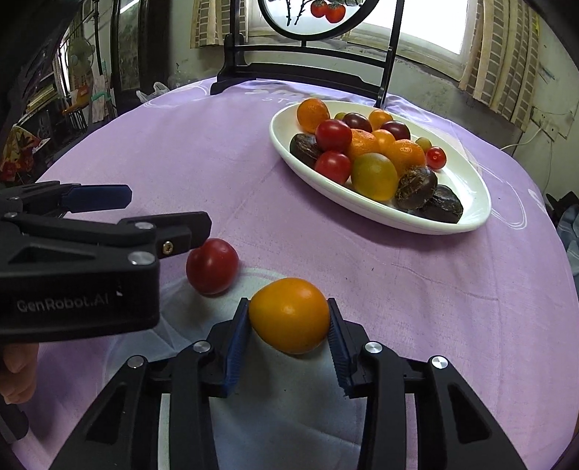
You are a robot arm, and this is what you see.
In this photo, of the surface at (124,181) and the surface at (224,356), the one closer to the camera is the surface at (224,356).
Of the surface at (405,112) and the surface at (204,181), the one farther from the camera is the surface at (405,112).
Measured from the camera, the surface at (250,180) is 197mm away.
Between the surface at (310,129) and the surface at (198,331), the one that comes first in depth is the surface at (198,331).
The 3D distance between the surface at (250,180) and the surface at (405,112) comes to 391mm.
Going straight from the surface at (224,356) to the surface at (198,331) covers 53mm.
